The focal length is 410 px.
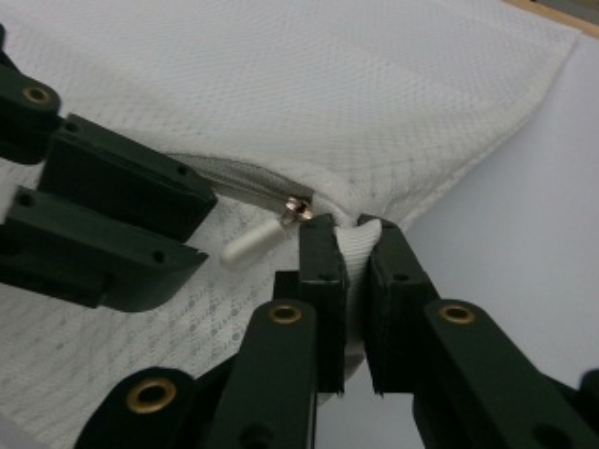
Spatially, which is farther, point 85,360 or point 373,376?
point 85,360

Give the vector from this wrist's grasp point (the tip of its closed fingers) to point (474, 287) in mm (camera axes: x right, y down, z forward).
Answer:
(73, 24, 82)

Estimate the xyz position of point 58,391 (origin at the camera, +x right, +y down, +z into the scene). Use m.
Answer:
(-0.080, 0.056, 0.137)

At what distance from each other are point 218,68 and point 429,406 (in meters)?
0.259

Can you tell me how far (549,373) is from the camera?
0.171m

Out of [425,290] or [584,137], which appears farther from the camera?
[584,137]

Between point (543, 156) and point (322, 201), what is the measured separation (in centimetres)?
22.8

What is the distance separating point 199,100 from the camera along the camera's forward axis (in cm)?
25.4

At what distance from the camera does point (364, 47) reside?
31.2cm

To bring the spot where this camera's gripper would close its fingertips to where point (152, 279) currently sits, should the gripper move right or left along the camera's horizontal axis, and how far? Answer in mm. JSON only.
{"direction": "left", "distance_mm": 41}

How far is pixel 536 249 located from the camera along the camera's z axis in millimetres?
212

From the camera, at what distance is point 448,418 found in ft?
0.204

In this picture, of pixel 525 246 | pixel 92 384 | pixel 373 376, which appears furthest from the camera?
pixel 525 246

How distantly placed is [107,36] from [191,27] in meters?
0.059

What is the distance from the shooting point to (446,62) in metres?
0.313

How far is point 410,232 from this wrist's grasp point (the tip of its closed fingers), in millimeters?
107

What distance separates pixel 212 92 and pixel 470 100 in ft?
0.589

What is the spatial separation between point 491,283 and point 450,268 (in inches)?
0.83

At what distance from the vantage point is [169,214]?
10.0 cm

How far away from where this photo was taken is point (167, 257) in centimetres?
8.4

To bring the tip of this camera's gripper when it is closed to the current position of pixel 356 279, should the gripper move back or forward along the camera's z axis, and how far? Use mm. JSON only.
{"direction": "back", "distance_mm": 24}

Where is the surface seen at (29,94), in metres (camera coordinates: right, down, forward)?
(-0.073, -0.035, 0.110)

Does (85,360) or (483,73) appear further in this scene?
(483,73)

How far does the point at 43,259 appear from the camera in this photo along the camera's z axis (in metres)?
0.091

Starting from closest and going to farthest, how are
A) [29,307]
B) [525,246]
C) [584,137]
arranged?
[29,307], [525,246], [584,137]

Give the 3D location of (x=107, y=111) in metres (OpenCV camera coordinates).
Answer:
(-0.109, -0.064, 0.233)

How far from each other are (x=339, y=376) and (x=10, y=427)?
12.8 cm
